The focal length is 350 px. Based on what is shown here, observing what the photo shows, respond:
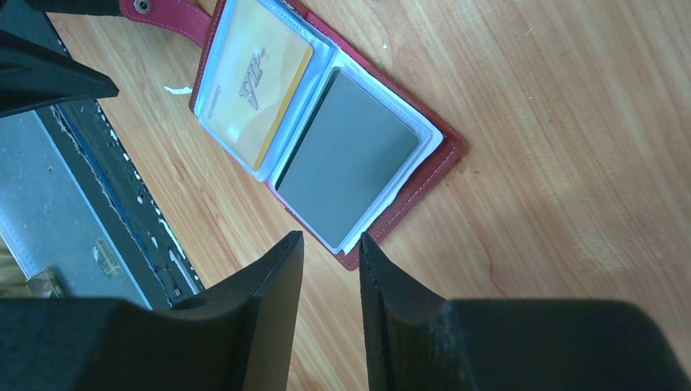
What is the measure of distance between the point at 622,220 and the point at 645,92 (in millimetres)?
48

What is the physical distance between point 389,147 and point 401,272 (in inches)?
3.16

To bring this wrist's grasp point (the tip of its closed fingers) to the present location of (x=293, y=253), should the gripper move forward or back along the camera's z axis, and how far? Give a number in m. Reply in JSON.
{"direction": "back", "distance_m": 0.027}

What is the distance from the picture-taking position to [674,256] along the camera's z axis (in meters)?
0.129

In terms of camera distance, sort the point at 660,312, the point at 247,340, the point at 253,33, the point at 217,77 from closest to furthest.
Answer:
the point at 247,340 → the point at 660,312 → the point at 253,33 → the point at 217,77

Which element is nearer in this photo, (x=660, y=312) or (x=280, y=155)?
(x=660, y=312)

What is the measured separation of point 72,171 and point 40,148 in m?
0.076

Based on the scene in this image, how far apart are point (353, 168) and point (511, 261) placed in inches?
3.44

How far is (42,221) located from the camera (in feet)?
1.646

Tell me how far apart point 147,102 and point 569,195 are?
29.0 cm

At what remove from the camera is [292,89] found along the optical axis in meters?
0.182

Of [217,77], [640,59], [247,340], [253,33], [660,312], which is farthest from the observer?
[217,77]

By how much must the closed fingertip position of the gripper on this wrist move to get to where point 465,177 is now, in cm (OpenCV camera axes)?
(6.2, -2.7, 1.2)

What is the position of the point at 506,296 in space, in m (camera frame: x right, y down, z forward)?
(0.079, 0.050, 0.169)

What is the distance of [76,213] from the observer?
421 mm

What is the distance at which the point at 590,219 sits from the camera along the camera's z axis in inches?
5.49

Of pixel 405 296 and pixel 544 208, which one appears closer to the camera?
pixel 405 296

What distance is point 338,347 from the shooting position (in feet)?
0.812

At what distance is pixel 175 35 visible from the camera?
0.765 feet

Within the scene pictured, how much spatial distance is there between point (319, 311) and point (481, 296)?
113 millimetres

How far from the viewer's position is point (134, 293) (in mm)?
407

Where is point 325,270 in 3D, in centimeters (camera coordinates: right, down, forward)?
(-1.1, 5.0, 22.9)

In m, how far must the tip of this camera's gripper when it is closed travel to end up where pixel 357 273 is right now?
0.074

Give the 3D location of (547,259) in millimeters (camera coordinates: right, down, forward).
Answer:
(90, 29, 153)

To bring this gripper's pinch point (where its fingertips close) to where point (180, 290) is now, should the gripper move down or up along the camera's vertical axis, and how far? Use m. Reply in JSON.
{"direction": "down", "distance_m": 0.078}

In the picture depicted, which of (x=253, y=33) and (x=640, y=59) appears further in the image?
(x=253, y=33)

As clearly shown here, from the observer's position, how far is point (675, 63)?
4.44 inches
